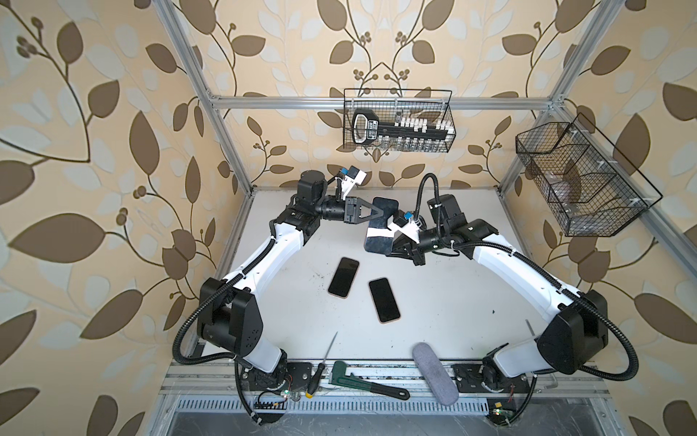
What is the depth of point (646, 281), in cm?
64.2
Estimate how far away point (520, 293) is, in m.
0.499
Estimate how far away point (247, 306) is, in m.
0.428
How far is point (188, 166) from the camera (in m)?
0.853
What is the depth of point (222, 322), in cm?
46.2
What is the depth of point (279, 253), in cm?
52.1
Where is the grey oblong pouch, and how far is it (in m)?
(423, 353), 0.765 m
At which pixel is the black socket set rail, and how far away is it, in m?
(367, 128), 0.852 m
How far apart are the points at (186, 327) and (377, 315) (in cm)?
58.4
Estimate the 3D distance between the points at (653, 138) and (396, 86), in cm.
68.1
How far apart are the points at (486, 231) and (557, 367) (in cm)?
26.2
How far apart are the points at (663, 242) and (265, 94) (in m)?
1.151
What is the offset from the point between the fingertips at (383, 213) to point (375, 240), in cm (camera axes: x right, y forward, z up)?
-1.9, 0.3, -6.9
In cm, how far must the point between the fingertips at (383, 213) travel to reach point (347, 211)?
10.1
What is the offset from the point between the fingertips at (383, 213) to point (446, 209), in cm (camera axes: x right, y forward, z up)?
14.0, -6.8, 0.9
